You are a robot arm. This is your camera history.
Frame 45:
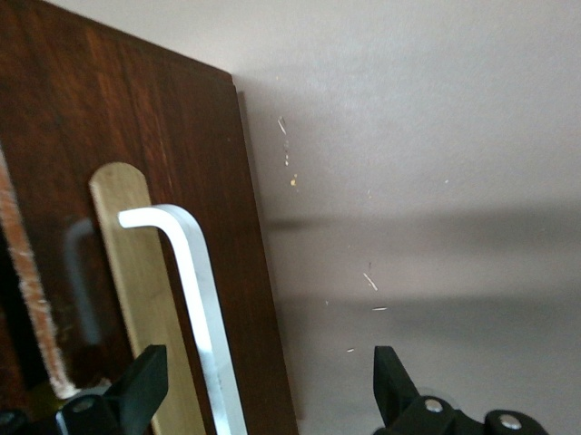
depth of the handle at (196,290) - 143 millimeters
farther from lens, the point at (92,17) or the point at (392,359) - the point at (92,17)
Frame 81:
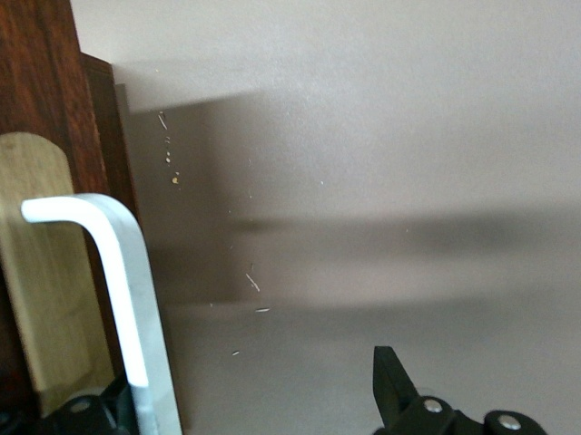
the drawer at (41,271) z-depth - 123 millimeters
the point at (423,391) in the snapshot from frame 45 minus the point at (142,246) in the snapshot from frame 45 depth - 130 millimeters
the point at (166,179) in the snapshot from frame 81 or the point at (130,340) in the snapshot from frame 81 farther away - the point at (166,179) in the snapshot from frame 81
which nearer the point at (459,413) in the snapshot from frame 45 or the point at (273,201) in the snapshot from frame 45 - the point at (459,413) in the snapshot from frame 45
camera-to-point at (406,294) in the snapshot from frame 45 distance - 274 millimeters
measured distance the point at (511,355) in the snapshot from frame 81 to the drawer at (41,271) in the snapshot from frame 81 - 289 millimeters
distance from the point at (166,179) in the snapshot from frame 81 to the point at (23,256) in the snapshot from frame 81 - 168 millimeters
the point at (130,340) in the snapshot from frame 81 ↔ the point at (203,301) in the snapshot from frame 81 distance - 184 millimeters
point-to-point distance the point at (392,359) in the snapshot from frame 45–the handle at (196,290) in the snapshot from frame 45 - 81 millimeters
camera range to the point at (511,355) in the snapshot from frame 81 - 252 millimeters
